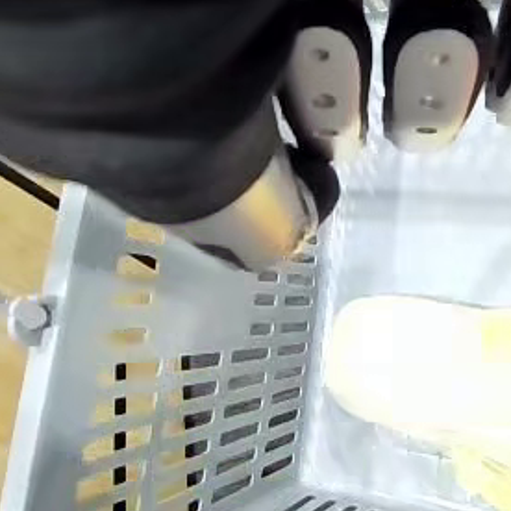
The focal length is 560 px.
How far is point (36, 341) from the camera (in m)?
0.192
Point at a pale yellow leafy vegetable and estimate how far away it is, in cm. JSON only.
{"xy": [447, 358], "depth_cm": 27.9}
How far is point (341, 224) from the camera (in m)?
0.340
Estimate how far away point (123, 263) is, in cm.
21.5
